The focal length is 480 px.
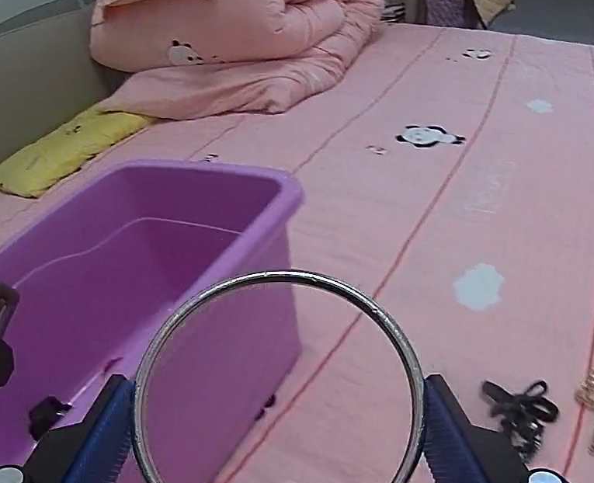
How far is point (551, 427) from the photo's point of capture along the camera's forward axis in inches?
13.91

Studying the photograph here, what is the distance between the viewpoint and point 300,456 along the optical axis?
38.0cm

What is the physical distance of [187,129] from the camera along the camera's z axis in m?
1.075

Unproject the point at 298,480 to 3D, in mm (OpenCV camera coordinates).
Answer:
(3, 197, 361)

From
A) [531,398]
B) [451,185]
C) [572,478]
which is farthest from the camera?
[451,185]

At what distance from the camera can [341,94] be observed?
1.087 metres

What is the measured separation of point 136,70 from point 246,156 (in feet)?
1.746

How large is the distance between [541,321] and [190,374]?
36.4 cm

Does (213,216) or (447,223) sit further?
(447,223)

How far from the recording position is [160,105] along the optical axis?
1112mm

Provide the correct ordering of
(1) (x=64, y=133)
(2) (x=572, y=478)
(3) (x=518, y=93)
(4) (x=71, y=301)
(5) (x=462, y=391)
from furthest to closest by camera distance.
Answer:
(1) (x=64, y=133)
(3) (x=518, y=93)
(4) (x=71, y=301)
(5) (x=462, y=391)
(2) (x=572, y=478)

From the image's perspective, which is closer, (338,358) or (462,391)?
(462,391)

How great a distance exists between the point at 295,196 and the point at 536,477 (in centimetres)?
30.7

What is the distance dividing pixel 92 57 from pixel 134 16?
0.242 m

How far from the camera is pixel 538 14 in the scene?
92.09 inches

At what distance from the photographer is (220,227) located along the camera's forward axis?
1.535 feet

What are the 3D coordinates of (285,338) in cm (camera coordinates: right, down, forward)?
(-1.1, 9.0, 43.7)

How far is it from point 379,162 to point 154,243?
0.412 m

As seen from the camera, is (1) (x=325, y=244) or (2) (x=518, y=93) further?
(2) (x=518, y=93)

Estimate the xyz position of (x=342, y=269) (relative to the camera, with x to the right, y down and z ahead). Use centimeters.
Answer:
(5.6, 3.3, 57.9)

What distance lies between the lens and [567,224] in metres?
0.573

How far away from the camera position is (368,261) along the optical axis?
58.4 centimetres

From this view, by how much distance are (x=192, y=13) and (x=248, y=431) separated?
0.920 m
